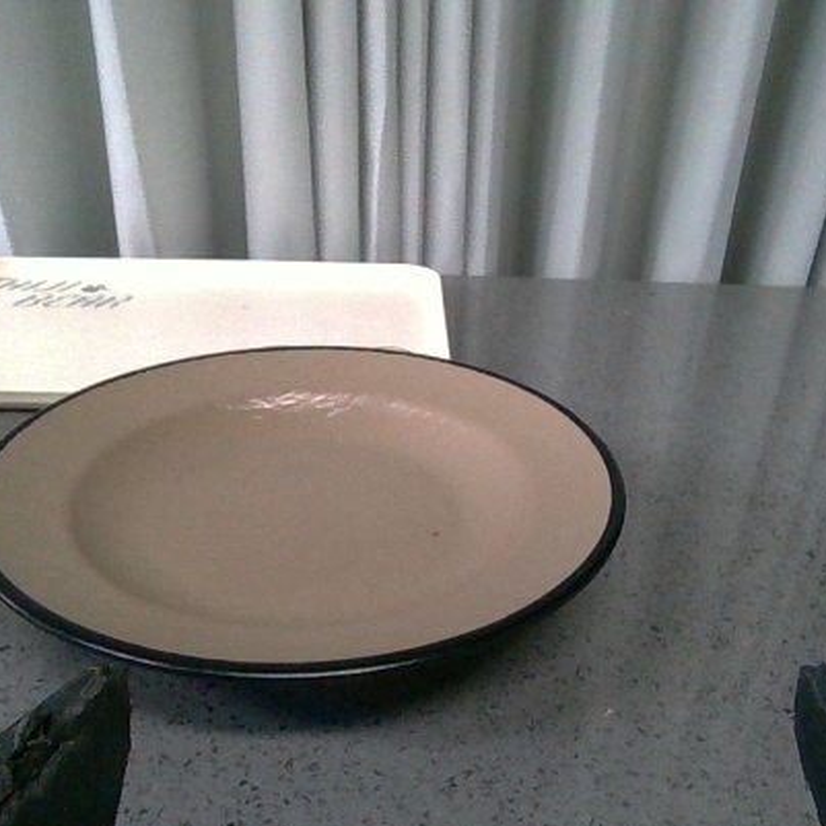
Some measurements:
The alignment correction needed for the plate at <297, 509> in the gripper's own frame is 40 mm left and 94 mm down.
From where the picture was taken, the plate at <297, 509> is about 323 mm away.
